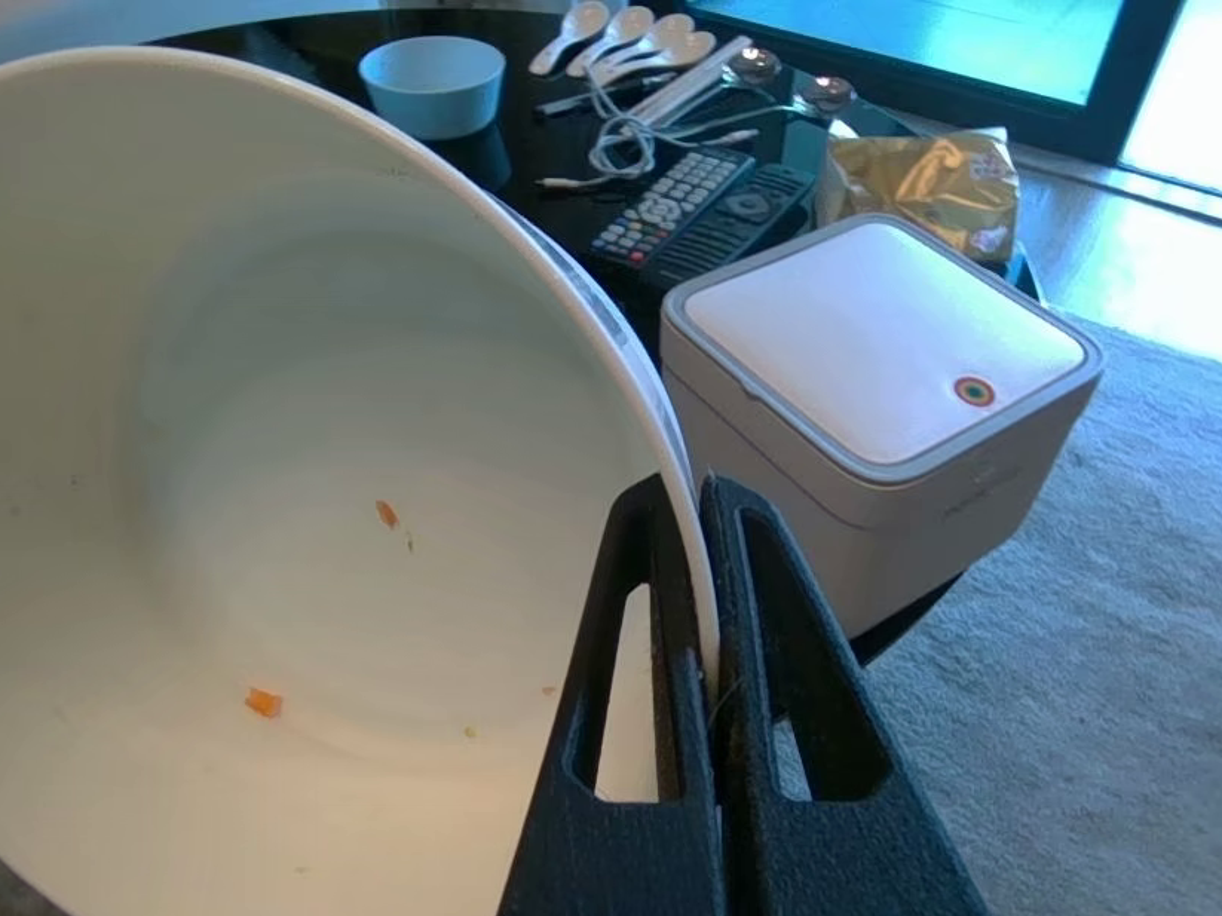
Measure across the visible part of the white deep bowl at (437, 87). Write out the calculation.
Actual size ≈ 11.0 cm
Edges: (366, 87), (501, 87)
Size in pixels = 501 − 366 = 135 px
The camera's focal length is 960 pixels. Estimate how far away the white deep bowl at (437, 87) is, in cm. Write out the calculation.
Distance from the camera = focal length × actual size / size in pixels = 960 × 11.0 / 135 = 78.2 cm
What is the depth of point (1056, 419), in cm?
40.3
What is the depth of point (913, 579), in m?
0.428
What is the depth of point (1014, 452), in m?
0.397
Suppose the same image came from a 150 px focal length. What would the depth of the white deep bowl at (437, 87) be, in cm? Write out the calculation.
Distance from the camera = focal length × actual size / size in pixels = 150 × 11.0 / 135 = 12.2 cm
